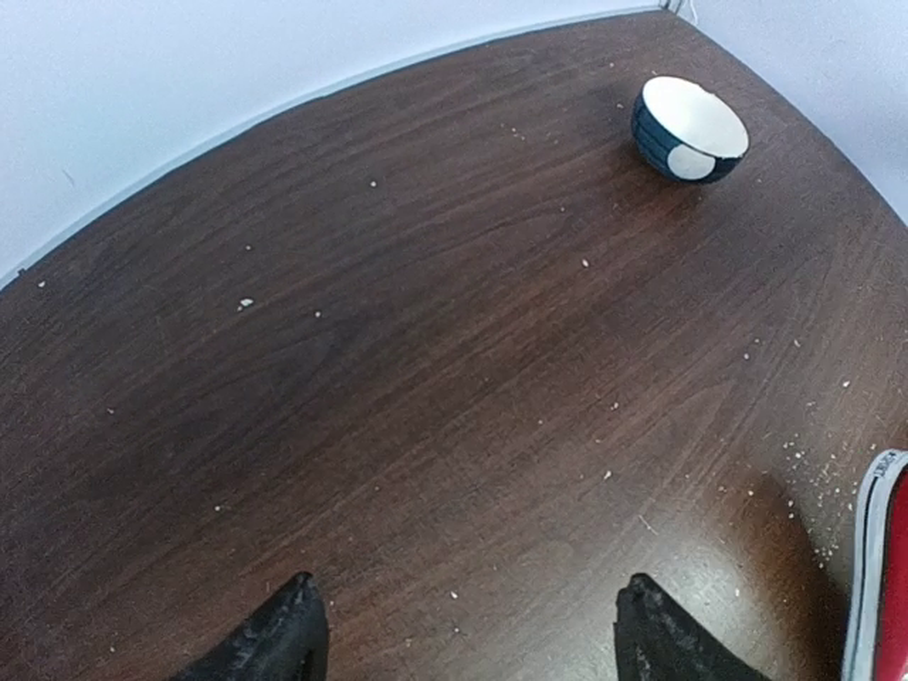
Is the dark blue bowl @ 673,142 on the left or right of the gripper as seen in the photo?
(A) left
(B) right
B

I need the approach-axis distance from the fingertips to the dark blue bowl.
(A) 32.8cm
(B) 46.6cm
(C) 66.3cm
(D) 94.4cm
A

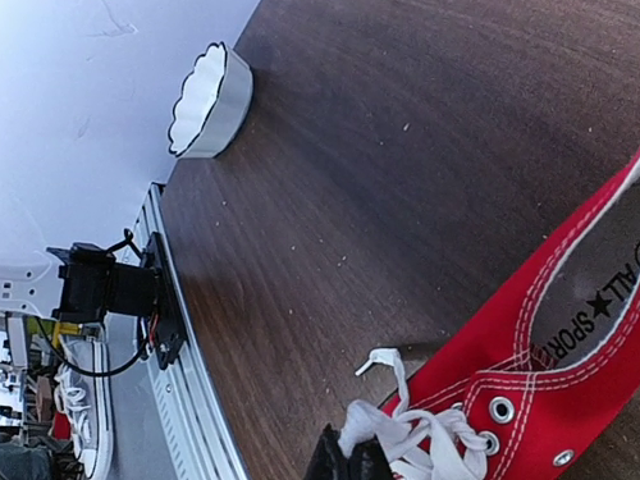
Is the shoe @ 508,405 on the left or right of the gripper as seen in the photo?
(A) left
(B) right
B

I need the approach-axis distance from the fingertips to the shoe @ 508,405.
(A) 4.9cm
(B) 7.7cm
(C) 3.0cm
C

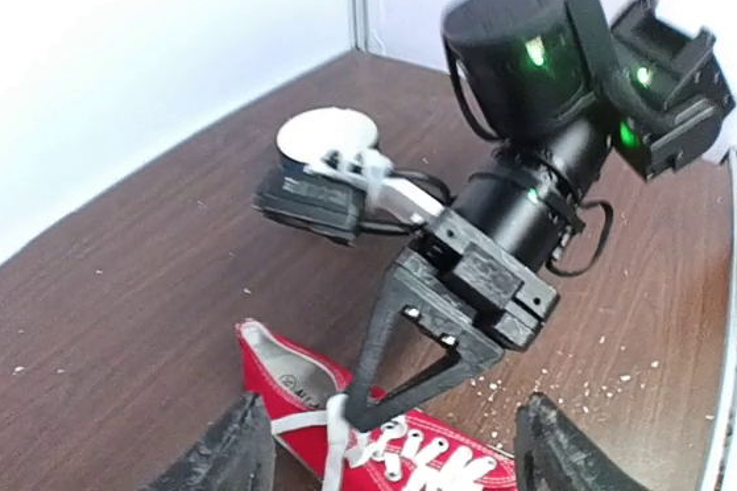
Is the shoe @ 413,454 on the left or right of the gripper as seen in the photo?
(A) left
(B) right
B

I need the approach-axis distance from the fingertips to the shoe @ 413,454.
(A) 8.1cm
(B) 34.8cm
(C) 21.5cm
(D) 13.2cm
A

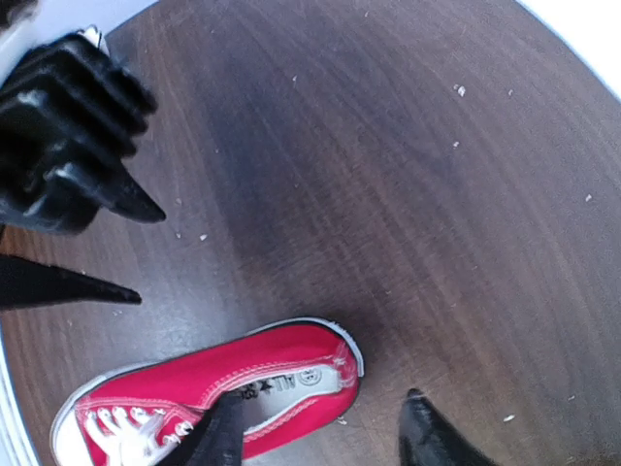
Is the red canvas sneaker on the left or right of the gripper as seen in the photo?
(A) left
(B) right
A

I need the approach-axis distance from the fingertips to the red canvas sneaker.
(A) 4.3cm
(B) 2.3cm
A

